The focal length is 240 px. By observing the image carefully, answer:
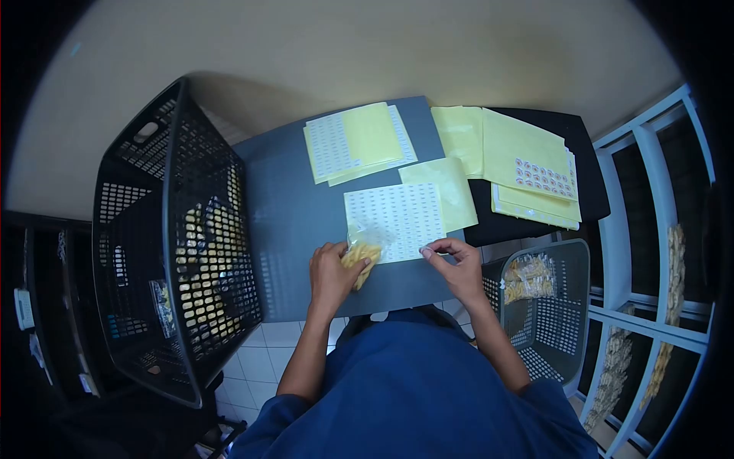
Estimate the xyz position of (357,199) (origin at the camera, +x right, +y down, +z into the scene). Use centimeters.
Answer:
(-1.0, -9.6, 50.8)

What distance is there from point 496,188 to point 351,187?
0.372m

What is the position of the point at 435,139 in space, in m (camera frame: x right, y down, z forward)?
(0.168, -0.238, 0.486)

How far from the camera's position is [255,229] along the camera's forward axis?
0.534 metres

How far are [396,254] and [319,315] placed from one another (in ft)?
0.691

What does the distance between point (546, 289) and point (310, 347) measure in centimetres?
93.4

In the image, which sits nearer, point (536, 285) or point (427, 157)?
point (427, 157)

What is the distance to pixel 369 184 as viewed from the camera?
0.507 meters

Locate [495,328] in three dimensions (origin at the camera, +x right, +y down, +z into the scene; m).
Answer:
(0.219, 0.140, 0.324)

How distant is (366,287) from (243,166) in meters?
0.445

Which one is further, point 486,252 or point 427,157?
point 486,252

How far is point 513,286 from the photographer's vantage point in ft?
2.572

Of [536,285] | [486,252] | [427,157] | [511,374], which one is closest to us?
[511,374]

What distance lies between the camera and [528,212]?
0.496 metres

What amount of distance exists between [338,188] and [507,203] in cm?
42.1

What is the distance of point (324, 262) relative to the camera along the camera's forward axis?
399mm

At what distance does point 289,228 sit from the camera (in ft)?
1.729

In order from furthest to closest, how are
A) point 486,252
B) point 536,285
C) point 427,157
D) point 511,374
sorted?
1. point 486,252
2. point 536,285
3. point 427,157
4. point 511,374

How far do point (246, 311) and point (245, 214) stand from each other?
0.796ft

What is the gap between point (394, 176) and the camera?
1.636ft

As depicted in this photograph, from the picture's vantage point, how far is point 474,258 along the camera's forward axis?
342 millimetres

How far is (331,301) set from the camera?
0.382 metres

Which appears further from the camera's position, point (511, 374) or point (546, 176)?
point (546, 176)
